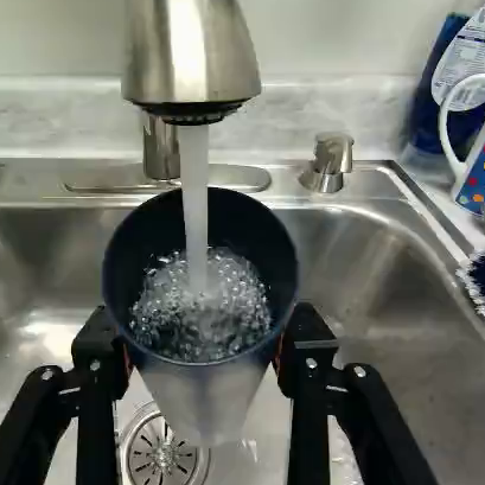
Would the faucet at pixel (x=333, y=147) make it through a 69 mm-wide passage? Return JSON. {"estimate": true}
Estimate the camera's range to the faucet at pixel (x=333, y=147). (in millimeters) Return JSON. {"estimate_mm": 313}
